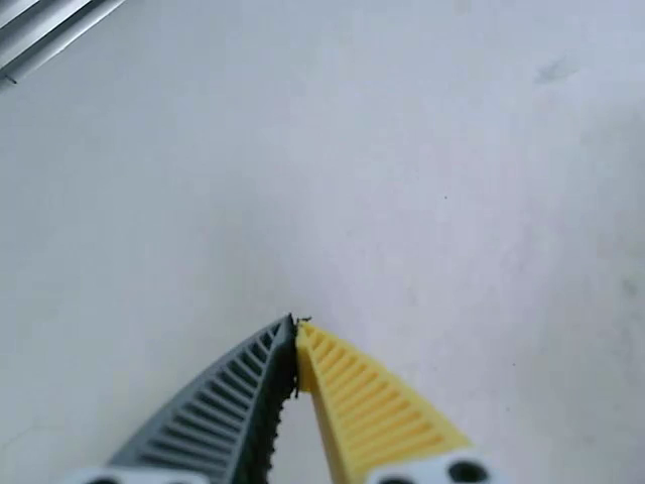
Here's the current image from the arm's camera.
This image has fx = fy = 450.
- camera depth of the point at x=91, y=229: 10.7in.
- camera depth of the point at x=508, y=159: 9.0in.
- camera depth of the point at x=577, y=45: 9.9in.
